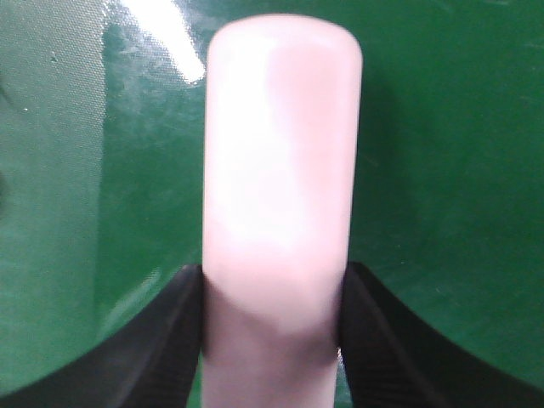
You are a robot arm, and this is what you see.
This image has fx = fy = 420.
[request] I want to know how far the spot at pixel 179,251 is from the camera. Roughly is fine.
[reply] 23 centimetres.
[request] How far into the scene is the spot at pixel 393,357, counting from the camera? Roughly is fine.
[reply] 8 centimetres.
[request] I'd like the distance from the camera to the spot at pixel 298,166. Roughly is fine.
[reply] 11 centimetres.
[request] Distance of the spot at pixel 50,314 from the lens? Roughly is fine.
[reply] 25 centimetres.
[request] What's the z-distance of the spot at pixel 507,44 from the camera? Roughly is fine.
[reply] 19 centimetres.
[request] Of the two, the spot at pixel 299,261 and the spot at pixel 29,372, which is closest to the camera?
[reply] The spot at pixel 299,261.
